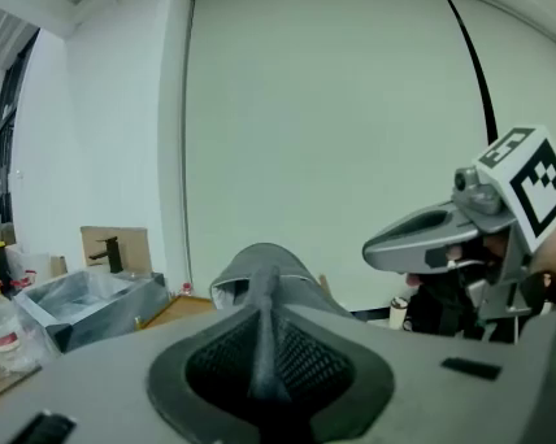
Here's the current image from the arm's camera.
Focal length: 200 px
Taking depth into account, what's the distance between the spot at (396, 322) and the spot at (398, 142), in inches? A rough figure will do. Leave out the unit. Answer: 35
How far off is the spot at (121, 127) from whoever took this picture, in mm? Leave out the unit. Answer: 762
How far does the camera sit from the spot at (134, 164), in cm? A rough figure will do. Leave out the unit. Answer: 78
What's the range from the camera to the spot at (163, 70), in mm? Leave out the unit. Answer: 708
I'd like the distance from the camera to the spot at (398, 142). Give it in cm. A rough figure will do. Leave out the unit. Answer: 82
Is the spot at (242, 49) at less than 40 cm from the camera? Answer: nope
